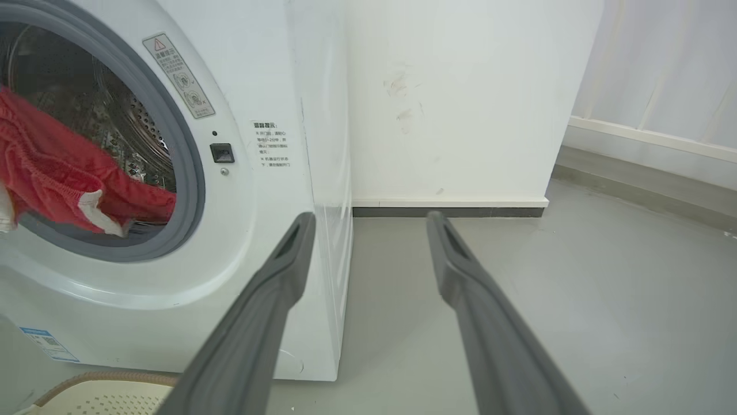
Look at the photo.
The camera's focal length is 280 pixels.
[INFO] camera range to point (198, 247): 39.4 centimetres
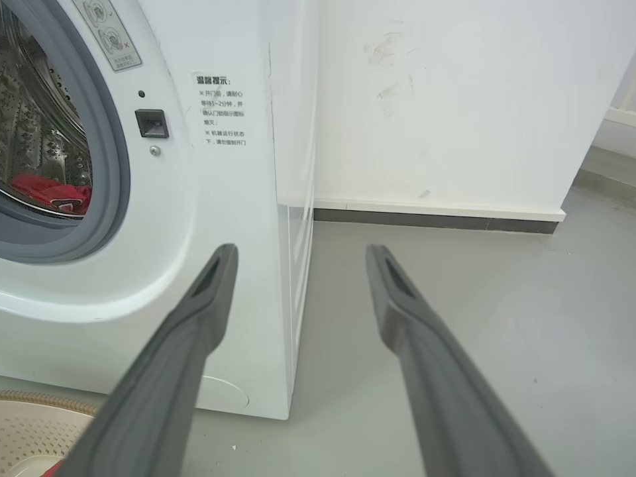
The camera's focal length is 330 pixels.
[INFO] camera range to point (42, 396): 39.2 centimetres
